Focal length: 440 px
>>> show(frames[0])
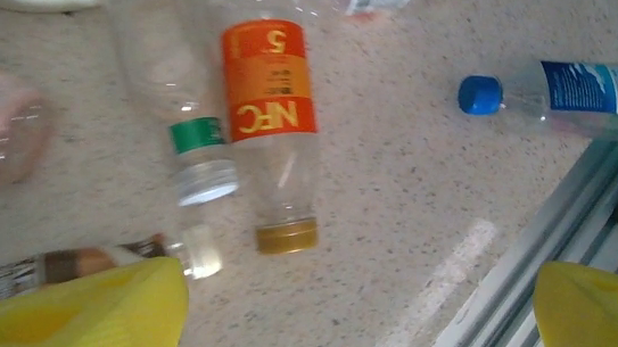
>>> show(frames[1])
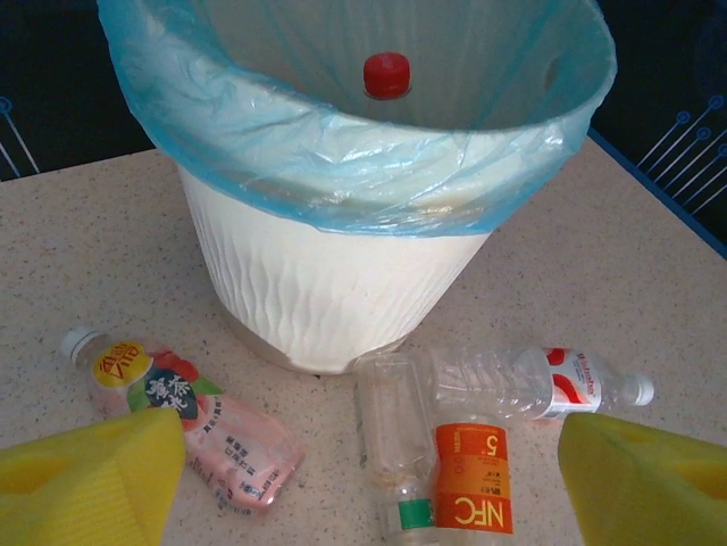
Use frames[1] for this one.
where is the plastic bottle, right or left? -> Left.
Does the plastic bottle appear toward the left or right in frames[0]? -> Right.
